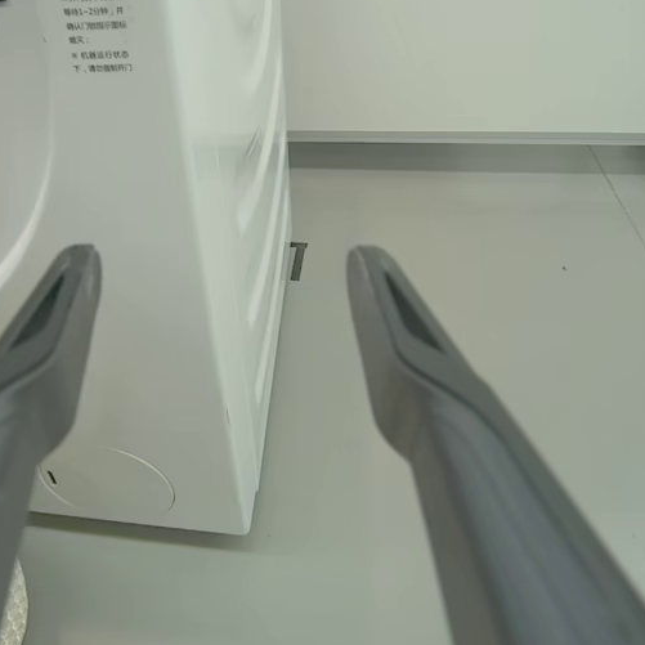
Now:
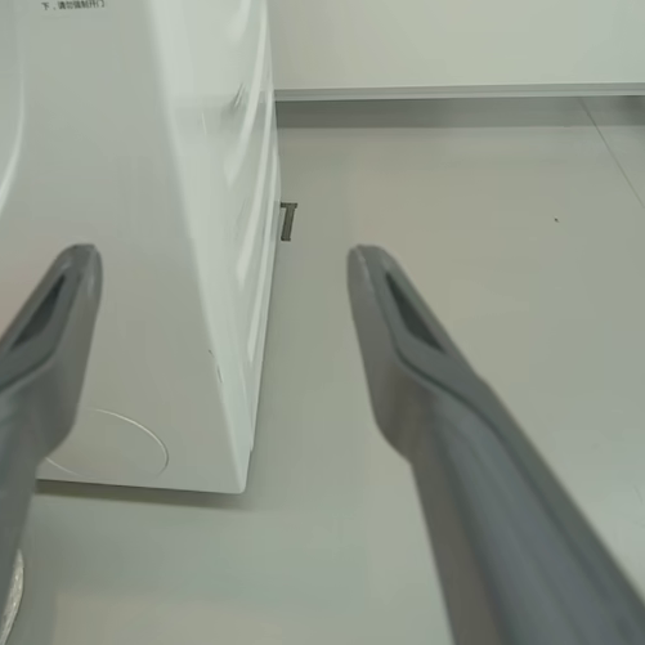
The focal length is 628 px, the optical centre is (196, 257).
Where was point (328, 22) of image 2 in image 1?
[342, 67]
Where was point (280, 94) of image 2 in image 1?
[292, 135]
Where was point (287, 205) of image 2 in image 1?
[297, 244]
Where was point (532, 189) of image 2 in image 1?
[540, 236]
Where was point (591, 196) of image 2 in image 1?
[599, 244]
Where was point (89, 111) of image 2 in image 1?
[113, 165]
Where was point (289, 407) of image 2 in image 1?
[295, 448]
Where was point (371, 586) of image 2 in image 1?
[374, 633]
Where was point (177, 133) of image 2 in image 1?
[196, 188]
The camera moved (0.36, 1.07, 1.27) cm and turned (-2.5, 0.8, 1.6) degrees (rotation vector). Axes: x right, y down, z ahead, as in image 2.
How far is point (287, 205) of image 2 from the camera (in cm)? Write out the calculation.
Same point in image 1: (297, 244)
Lens distortion: small
Corrected for the turn = (297, 244) rotated by (2.5, -0.8, -1.6) degrees = (287, 214)
Parallax in y = 214 - 205 = 9 px, too small to triangulate
Depth ≈ 82.3 cm
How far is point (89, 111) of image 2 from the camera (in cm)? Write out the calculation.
Same point in image 1: (113, 165)
Lens distortion: small
Corrected for the turn = (113, 165) rotated by (2.5, -0.8, -1.6) degrees = (100, 139)
Parallax in y = 139 - 111 = 28 px
Pixels from centre = 139 - 257 = -118 px
Depth = (focal length × move down - pixels from centre × move ahead) / parallax = (628 × 1.07 - (-118) × 1.27) / 28 = (671.96 - (-149.86)) / 28 = 821.82 / 28 = 29.4 cm
